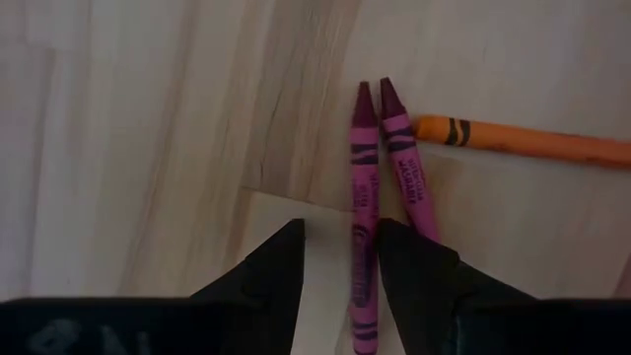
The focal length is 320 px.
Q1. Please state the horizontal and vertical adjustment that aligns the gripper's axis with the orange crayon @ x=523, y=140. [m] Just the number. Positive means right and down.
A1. +0.05, -0.03

